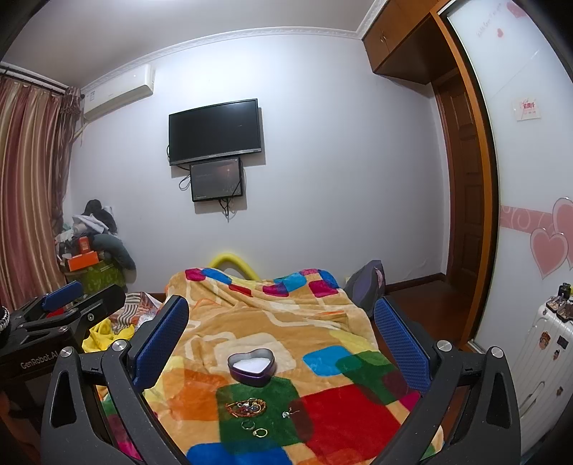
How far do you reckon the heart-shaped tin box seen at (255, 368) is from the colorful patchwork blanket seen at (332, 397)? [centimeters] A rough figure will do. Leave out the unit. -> 17
